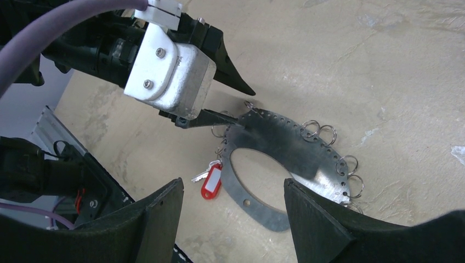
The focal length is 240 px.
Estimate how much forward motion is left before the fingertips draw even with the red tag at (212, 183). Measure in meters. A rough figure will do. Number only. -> 0.10
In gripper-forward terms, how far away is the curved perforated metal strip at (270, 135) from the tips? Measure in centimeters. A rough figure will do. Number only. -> 13
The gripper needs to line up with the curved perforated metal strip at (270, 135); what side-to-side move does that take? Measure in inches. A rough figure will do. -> 2 right
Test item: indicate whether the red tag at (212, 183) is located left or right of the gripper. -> left
